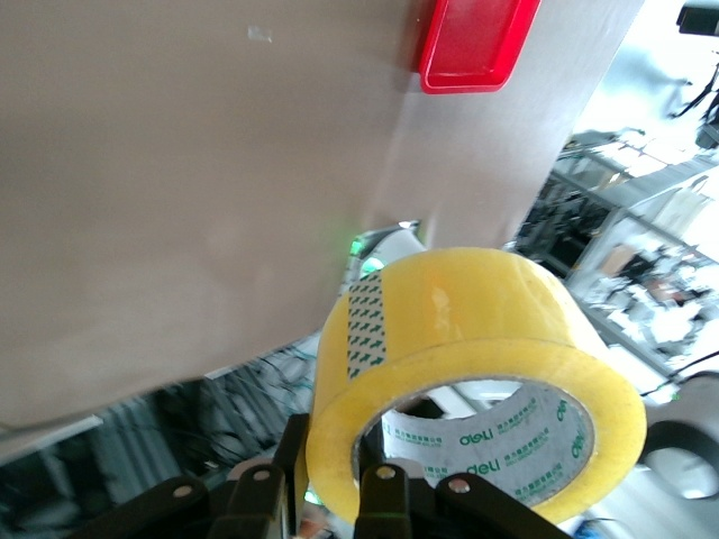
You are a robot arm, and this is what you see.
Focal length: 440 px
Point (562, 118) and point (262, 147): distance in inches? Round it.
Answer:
37 in
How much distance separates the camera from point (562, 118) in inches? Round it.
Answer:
48 in
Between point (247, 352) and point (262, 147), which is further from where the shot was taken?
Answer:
point (247, 352)
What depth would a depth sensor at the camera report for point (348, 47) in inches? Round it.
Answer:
24 in
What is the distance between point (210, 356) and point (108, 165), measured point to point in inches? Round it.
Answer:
17 in
